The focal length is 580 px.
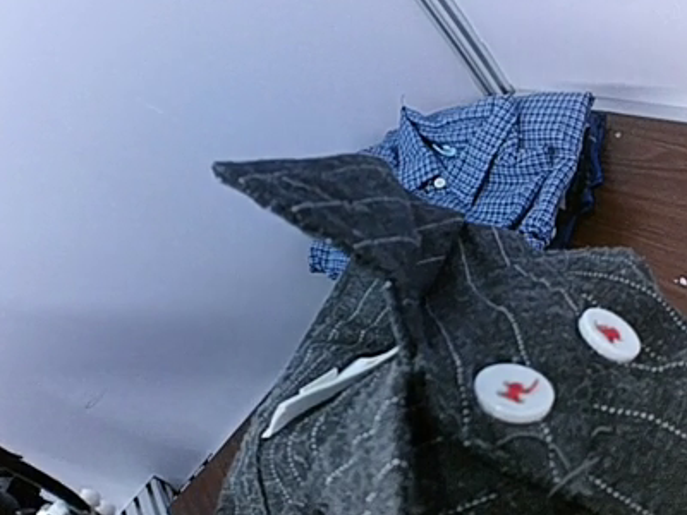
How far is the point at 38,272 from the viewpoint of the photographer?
59.8cm

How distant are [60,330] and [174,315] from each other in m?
0.141

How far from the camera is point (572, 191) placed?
516 millimetres

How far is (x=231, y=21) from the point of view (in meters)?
0.624

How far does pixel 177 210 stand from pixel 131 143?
9.6cm

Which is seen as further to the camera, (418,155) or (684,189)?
(418,155)

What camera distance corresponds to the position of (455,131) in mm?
590

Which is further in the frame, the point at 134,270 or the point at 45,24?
the point at 134,270

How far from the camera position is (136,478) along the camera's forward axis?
2.393 ft

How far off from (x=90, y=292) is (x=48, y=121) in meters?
0.202

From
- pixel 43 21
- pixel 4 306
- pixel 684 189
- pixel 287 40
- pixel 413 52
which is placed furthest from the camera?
pixel 413 52

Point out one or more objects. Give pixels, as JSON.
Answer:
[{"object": "shirt", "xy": [595, 462]}]

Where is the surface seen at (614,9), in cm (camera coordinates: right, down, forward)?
(27.7, -24.9, 51.2)

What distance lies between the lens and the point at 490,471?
0.105 meters

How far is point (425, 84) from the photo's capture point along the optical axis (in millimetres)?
772

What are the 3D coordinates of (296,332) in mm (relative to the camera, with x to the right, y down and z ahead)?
(-63, 101, 781)

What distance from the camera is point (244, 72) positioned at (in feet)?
2.134

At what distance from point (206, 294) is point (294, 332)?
0.137 meters
